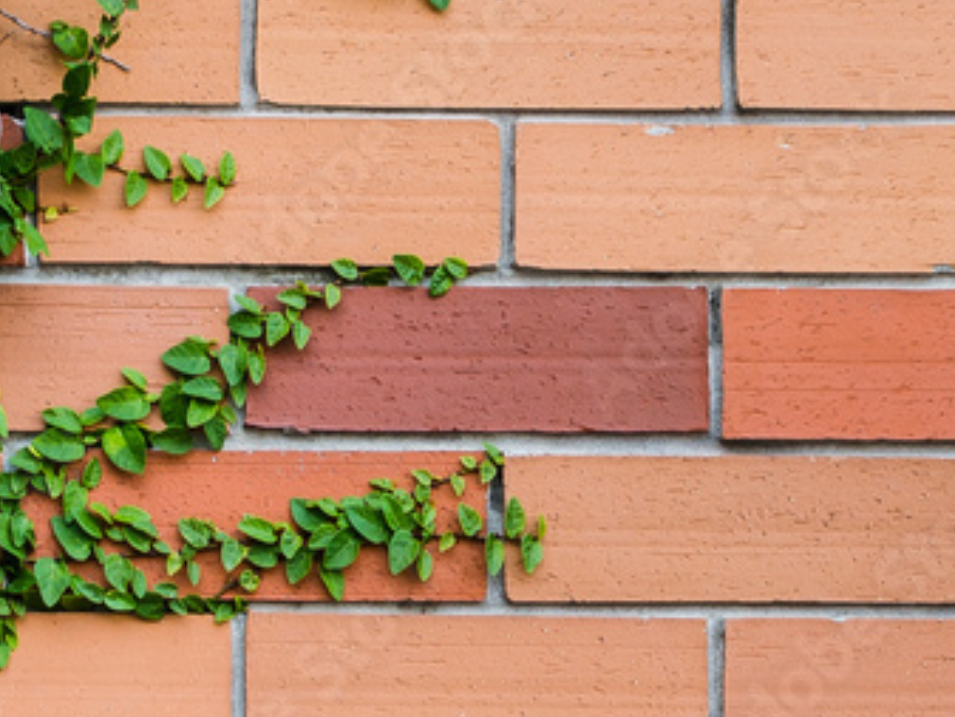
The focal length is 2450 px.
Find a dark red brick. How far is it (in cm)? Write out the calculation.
Position in the image: (497, 364)
Edge pixels: (270, 375), (707, 352)
Span in the image = sqrt((707 - 270)^2 + (375 - 352)^2) = 438 px
Real span: about 19.9 cm
Depth = focal length * real span / span in the image = 2450 * 19.9 / 438 = 111.3 cm
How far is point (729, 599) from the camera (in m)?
1.120
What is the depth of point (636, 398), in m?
1.115
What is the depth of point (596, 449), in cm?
111.9
